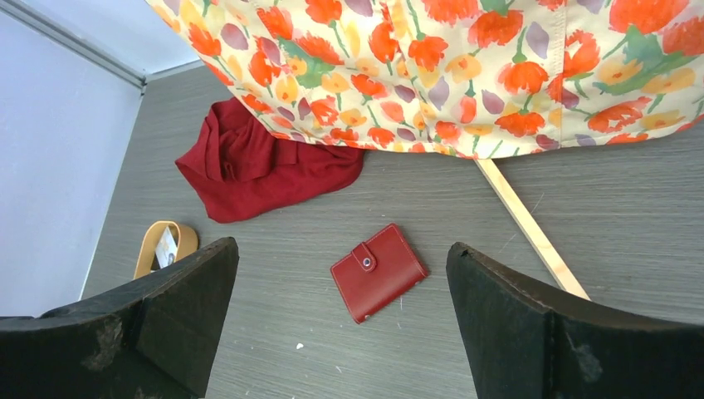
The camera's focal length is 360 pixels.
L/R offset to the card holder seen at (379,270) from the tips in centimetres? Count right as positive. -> +4.1
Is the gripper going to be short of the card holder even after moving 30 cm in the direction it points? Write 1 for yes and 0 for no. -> 0
